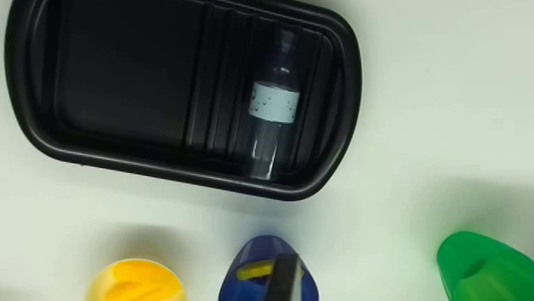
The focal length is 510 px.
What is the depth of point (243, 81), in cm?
41.5
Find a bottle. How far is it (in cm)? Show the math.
Pixel: (273, 103)
Opposite edges: (259, 178), (287, 30)
Size in pixels = sqrt((287 - 259)^2 + (178 - 30)^2) = 151 px
True size ≈ 11.8 cm
Depth = focal length * true size / size in pixels = 510 * 11.8 / 151 = 39.9 cm
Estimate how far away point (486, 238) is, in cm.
46.2
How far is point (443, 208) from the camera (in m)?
0.48
